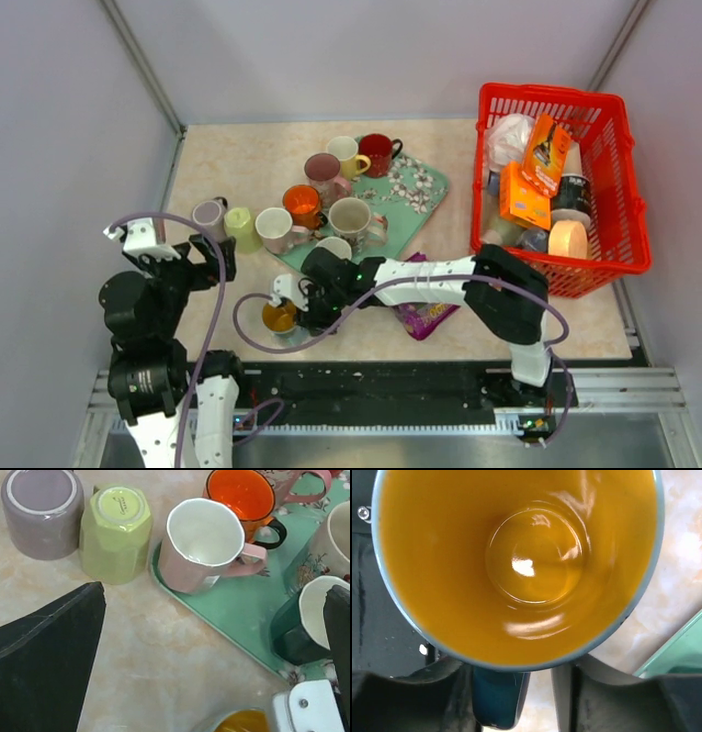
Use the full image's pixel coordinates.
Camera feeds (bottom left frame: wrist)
How wide must the gripper open to fit around the green mug near column 117, row 533, in inches? Say it as you would aloud.
three inches

Checking: how far is the green mug near column 117, row 533 from my camera right now, in inches? Say it as you would aloud.
fifteen inches

